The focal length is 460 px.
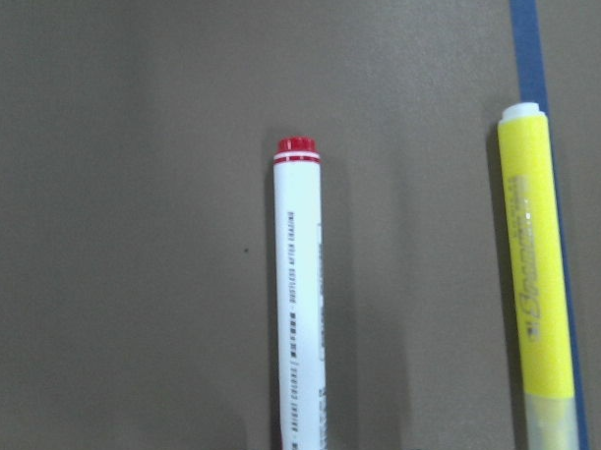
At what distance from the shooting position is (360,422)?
0.156 m

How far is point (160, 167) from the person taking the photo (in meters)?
0.160

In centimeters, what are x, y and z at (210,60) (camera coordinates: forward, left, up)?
(16.3, 3.2, 5.9)

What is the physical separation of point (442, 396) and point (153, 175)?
0.414ft

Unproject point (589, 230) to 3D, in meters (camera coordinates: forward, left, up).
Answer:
(0.162, -0.102, -0.002)

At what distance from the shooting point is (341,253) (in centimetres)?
16.0

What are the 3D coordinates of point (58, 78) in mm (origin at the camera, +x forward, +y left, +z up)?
(161, 85, 52)

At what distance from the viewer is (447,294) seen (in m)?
0.160

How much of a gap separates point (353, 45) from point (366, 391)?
12.2 centimetres

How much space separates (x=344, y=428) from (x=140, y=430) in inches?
2.74

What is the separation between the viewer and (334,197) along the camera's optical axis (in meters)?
0.162

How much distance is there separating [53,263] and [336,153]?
0.106 meters

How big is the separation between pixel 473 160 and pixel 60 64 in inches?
5.92

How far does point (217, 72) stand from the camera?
16.3 cm

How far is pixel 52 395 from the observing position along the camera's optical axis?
0.154 m

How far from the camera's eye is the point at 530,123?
0.497ft

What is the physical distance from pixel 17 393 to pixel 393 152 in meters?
0.154

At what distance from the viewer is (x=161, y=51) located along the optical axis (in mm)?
162
